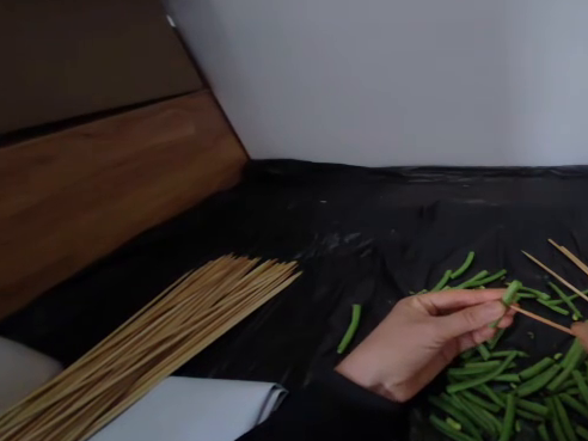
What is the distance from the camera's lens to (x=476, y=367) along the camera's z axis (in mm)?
281

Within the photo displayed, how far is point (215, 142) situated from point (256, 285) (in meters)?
0.368

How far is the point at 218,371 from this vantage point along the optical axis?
394 millimetres

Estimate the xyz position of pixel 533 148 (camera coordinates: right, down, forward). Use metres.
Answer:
(0.379, -0.165, 0.543)

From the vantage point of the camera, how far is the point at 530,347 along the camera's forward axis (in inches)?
11.13

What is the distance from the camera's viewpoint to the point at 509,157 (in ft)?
1.869

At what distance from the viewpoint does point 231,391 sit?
1.143 ft

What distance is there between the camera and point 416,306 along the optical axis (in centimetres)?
28.4

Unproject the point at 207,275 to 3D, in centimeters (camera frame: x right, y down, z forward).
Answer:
(-8.1, 8.0, 51.3)

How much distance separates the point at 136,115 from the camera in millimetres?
608

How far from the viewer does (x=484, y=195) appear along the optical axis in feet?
1.718

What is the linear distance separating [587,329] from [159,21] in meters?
0.704

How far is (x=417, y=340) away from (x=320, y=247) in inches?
10.92

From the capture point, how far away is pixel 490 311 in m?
0.248

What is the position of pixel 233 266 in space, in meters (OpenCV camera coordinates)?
(-0.058, 0.069, 0.523)

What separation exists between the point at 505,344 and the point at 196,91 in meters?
0.627
